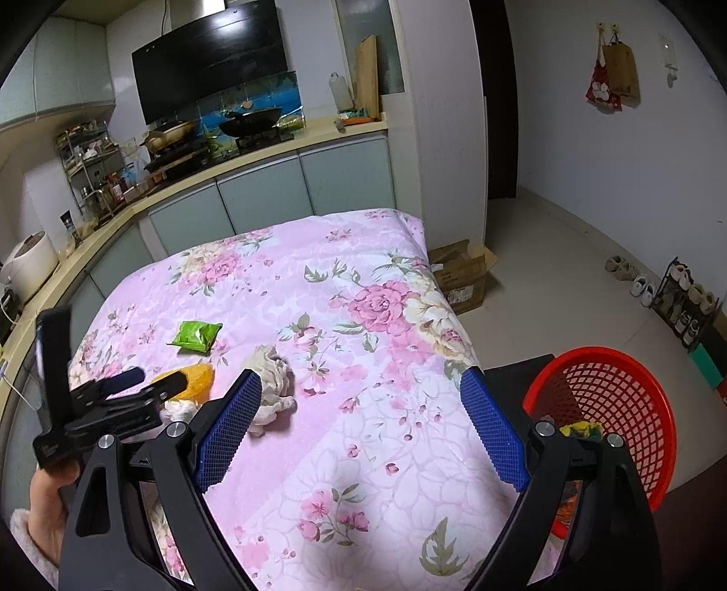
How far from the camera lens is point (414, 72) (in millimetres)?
684

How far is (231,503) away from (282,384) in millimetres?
117

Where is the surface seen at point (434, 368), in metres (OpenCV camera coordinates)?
(0.063, 0.060, 0.230)

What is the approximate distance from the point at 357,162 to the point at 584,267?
1403mm

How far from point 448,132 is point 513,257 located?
895 millimetres

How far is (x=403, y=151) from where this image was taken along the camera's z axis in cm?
97.6

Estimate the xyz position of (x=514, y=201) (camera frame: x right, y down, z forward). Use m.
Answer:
(1.283, -0.814, 1.991)

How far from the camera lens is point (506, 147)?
1.801 m

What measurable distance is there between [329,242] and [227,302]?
0.586ft

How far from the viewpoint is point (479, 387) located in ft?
0.313

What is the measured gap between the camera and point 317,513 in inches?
6.00

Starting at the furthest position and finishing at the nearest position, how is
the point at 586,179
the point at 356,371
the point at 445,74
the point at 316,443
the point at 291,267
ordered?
the point at 586,179
the point at 445,74
the point at 291,267
the point at 356,371
the point at 316,443

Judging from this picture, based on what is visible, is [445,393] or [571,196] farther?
[571,196]

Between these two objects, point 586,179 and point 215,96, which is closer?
point 215,96

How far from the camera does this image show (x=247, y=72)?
3.337ft

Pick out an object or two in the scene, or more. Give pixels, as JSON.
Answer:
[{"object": "round red plastic mesh basket", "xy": [623, 400]}]

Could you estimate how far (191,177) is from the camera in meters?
0.940

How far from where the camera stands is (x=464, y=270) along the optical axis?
41.40 inches
